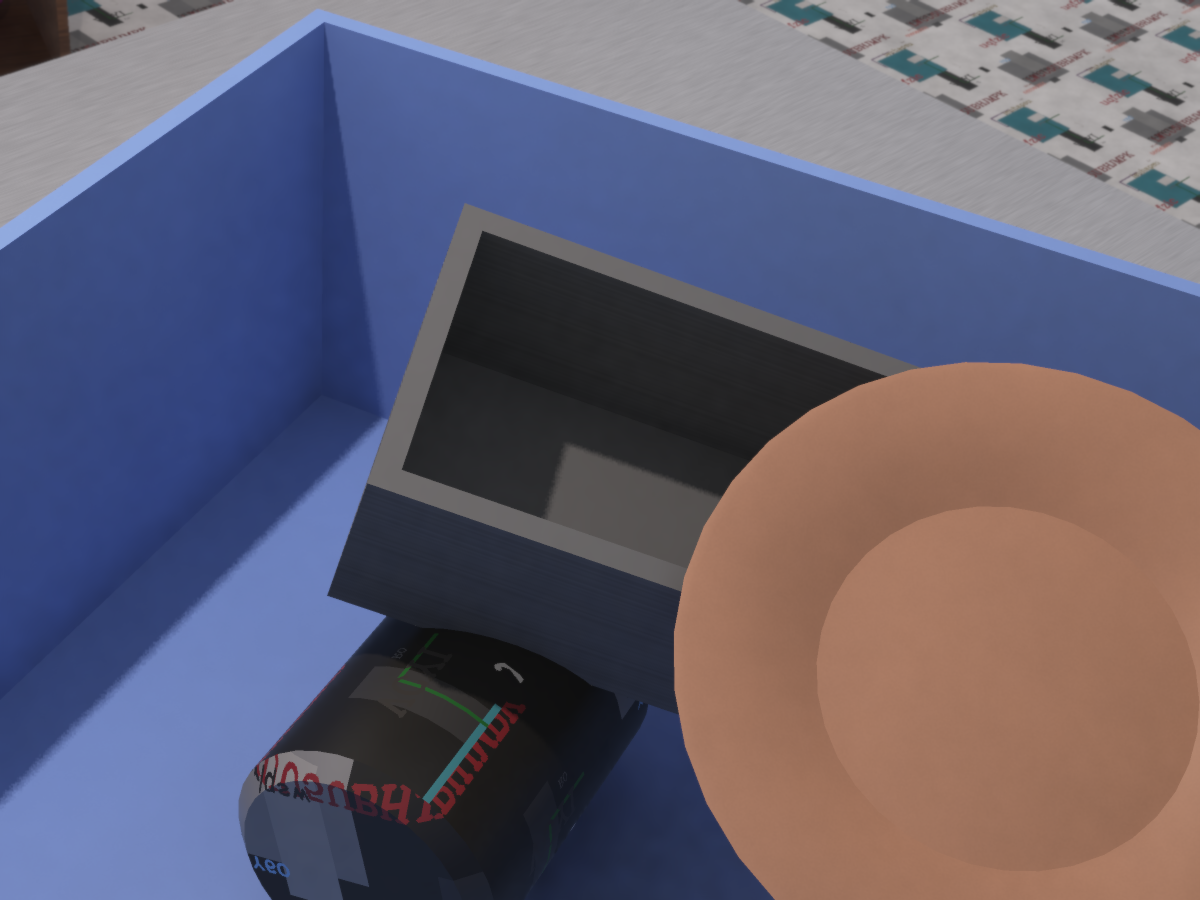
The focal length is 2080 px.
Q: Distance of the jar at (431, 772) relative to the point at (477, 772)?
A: 1.5 cm
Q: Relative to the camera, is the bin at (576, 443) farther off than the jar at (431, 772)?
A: yes
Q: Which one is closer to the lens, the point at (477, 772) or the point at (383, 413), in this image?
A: the point at (477, 772)
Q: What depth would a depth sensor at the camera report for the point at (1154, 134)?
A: 263.1 cm
